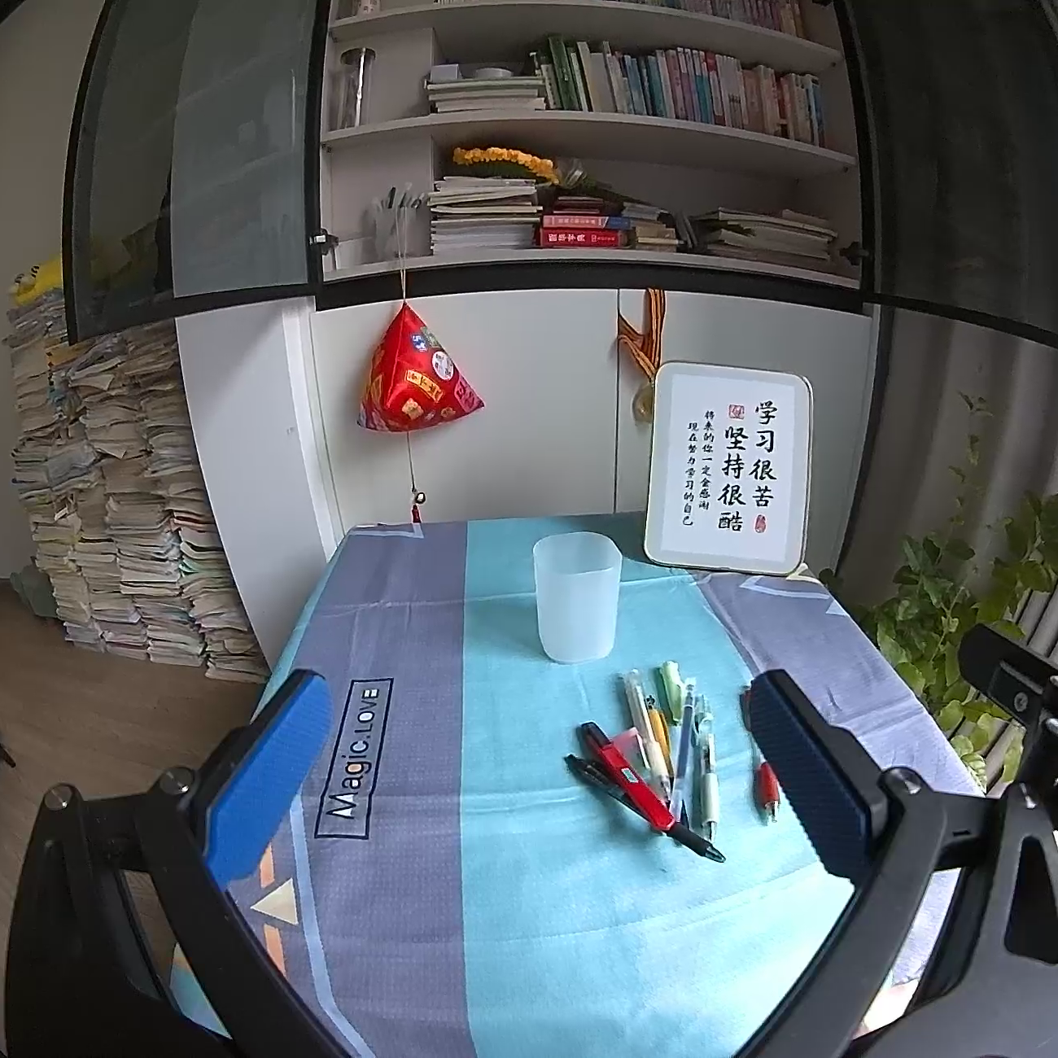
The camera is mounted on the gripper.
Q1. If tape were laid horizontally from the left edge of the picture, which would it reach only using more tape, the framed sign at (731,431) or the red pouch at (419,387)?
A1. the framed sign

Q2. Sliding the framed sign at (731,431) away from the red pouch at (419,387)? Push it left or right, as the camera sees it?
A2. right

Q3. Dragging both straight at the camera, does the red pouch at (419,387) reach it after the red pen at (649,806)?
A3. yes

